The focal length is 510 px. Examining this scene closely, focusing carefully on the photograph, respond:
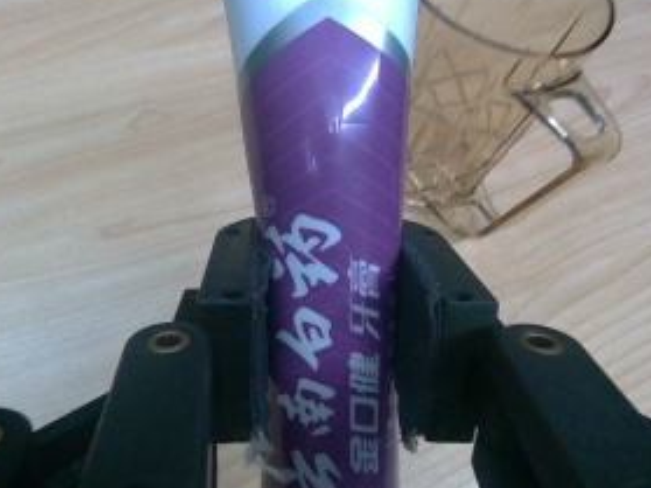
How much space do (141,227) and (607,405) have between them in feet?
0.65

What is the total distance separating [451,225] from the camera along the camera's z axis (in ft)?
0.82

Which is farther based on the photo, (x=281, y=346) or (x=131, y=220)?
(x=131, y=220)

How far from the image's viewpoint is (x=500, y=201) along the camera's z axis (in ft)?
0.88

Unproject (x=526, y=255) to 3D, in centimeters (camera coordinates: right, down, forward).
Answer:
(9.7, 0.6, 25.7)

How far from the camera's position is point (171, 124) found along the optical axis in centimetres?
25.0

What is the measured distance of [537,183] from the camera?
282 mm

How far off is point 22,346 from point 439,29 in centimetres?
19.3

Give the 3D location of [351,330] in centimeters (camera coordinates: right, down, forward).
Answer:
(0.4, 1.5, 8.7)

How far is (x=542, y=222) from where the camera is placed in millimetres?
269

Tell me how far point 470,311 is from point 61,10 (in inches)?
11.57

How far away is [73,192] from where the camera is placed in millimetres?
221

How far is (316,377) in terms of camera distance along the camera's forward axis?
8.7cm

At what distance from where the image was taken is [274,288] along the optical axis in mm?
89

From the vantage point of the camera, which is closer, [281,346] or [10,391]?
[281,346]

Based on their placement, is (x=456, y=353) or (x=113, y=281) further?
(x=113, y=281)

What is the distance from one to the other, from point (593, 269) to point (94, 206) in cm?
24.0

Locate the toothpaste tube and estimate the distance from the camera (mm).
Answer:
[327, 176], 84 mm
